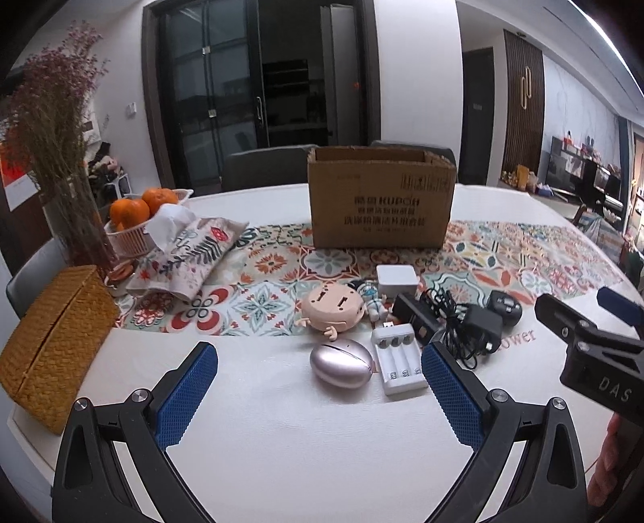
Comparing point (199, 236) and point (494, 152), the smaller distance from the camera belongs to point (199, 236).
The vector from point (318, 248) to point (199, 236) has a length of 0.20 metres.
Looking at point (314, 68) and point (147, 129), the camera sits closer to point (147, 129).
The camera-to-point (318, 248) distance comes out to 0.41 metres.
